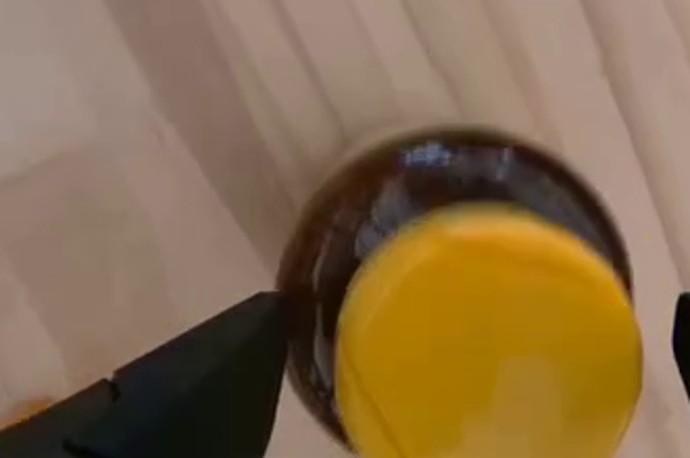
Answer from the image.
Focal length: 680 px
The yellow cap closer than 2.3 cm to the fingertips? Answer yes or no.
Yes

